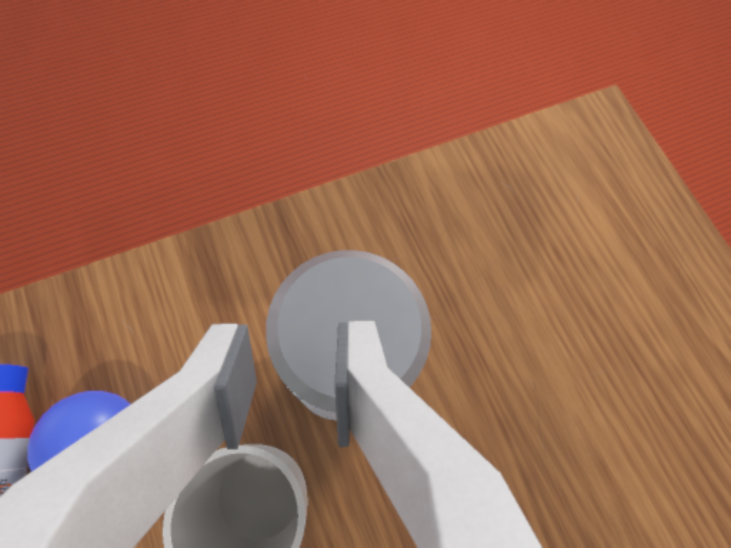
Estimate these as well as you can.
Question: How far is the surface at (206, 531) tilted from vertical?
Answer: 3 deg

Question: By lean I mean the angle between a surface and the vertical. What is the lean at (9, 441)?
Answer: 23 deg

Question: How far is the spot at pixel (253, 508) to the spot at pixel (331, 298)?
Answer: 16 centimetres

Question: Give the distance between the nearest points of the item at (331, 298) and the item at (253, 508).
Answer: 2 centimetres

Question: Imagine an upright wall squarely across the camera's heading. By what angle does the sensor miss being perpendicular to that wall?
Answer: 19 deg

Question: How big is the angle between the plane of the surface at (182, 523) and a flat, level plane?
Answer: 89 deg

